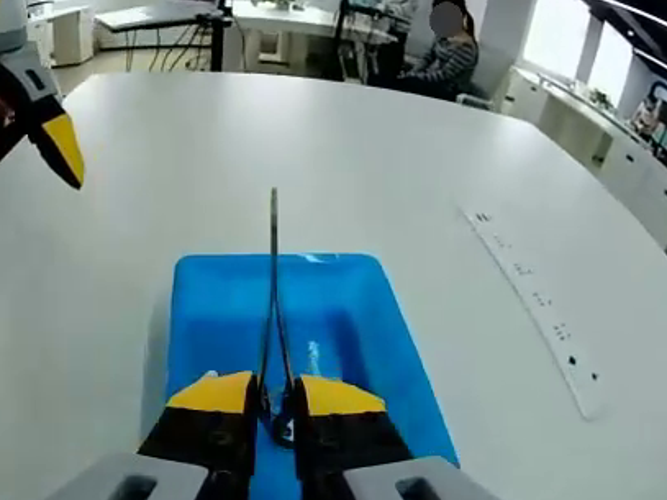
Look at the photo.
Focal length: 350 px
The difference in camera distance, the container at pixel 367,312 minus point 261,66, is -272.8 centimetres.
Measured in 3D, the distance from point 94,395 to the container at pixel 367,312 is 17.5 centimetres.
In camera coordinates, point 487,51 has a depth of 179.5 centimetres.
